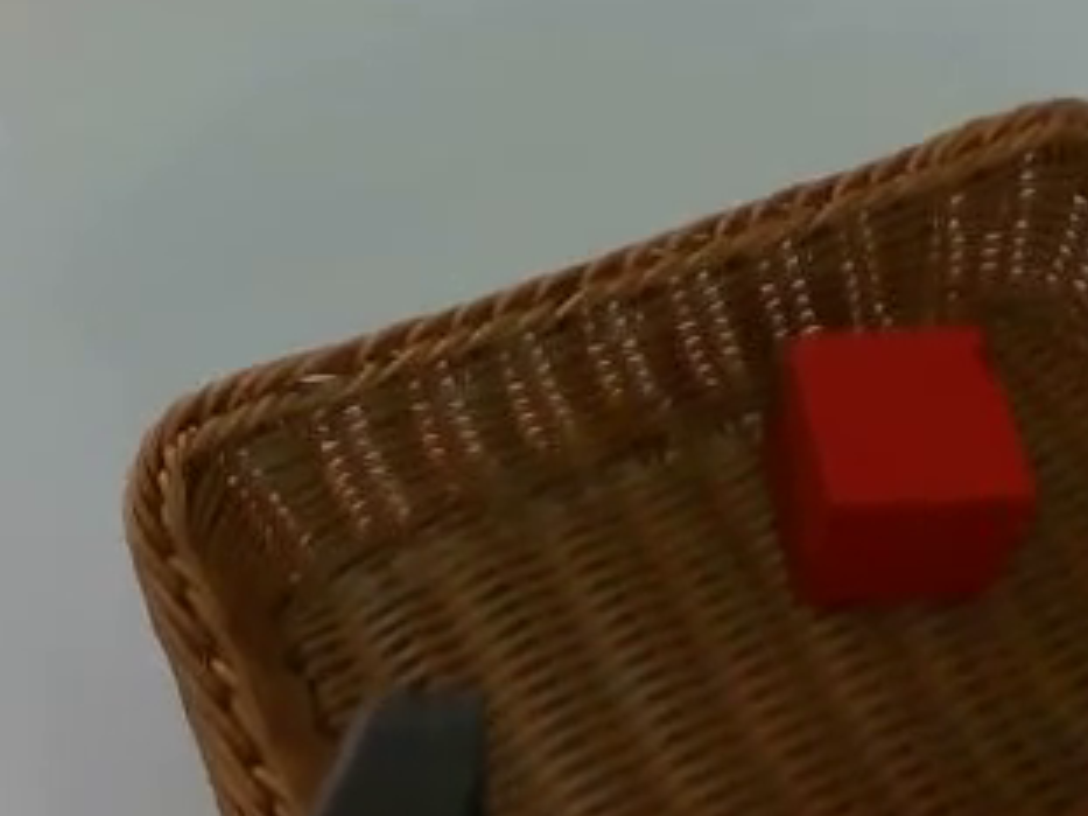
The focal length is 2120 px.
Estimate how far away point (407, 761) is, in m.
0.104
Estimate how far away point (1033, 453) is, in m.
0.560
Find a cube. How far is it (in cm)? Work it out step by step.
Location: (897, 464)
Edge pixels: (897, 331), (907, 600)
Apparent size = sqrt((907 - 897)^2 + (600 - 331)^2) = 269 px
True size: about 6.7 cm
Depth = focal length * true size / apparent size = 2120 * 6.7 / 269 = 52.8 cm
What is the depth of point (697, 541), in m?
0.542
